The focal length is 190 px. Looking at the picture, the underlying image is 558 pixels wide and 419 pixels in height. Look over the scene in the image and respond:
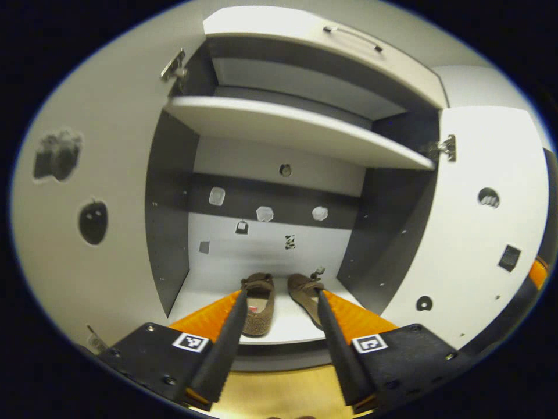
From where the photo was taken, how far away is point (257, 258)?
1.696ft

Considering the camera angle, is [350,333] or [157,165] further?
[157,165]

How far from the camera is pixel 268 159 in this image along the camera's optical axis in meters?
0.438

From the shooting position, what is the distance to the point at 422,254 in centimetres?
28.5

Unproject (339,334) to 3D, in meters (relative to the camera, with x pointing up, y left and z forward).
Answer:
(-0.086, -0.036, 0.084)

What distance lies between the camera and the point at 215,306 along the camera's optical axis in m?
0.116

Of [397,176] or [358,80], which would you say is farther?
[397,176]

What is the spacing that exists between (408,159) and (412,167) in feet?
0.222

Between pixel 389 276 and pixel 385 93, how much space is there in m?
0.469

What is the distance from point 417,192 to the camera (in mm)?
321

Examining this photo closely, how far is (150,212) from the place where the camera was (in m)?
0.234

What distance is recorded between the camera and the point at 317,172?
18.52 inches

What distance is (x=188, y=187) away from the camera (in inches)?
16.03

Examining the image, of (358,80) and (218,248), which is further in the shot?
(218,248)

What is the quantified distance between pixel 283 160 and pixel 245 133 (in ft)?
0.453

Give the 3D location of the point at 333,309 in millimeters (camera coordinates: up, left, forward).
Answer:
(-88, -42, 121)

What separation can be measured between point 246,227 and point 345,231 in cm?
29.7
